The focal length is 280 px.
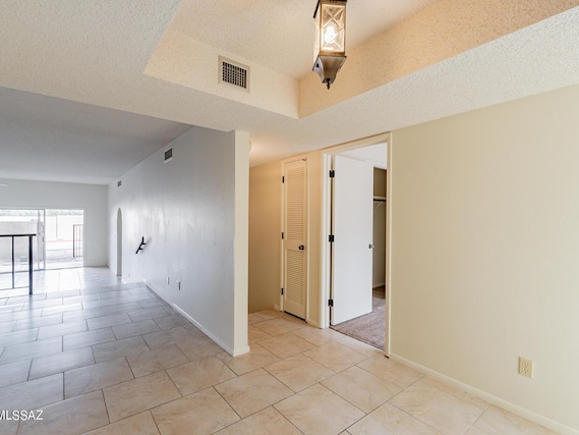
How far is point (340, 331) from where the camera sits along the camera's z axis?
11.2 feet

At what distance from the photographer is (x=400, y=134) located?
2694 mm

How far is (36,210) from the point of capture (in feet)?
25.6

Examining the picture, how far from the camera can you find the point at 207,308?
3250mm

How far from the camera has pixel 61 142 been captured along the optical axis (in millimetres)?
3976

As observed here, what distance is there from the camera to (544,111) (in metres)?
1.93

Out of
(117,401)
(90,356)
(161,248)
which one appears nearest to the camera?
(117,401)

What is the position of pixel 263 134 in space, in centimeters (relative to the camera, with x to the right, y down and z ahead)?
(-28, -85, 290)

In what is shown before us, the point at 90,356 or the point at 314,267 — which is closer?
the point at 90,356

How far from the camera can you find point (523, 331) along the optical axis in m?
2.01

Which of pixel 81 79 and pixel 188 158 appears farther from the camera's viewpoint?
pixel 188 158

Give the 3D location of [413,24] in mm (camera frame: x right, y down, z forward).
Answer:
(700, -1090, 1630)

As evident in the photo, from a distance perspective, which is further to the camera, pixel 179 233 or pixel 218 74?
pixel 179 233

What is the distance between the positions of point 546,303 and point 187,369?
2.77m

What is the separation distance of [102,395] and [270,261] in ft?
8.66

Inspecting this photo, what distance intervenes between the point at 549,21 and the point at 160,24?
1670 millimetres

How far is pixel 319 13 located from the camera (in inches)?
50.1

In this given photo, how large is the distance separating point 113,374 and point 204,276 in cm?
125

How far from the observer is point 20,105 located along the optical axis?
8.85 feet

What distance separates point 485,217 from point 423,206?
47cm

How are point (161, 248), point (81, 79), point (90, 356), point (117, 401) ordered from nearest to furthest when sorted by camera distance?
1. point (81, 79)
2. point (117, 401)
3. point (90, 356)
4. point (161, 248)

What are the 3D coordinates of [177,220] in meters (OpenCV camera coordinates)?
(-1.62, 0.04, 4.02)

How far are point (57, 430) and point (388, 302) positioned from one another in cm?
270
